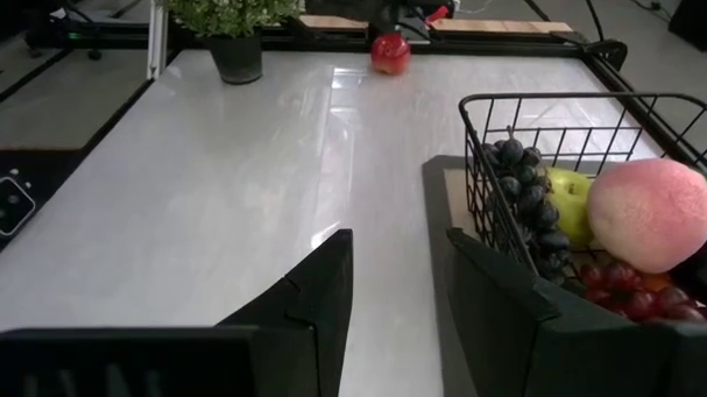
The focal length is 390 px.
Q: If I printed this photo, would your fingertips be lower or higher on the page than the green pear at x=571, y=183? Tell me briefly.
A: In the photo, the fingertips appear lower than the green pear at x=571, y=183.
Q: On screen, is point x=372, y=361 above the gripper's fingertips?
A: No.
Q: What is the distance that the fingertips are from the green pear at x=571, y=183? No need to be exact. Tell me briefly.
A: About 11 inches from the green pear at x=571, y=183.
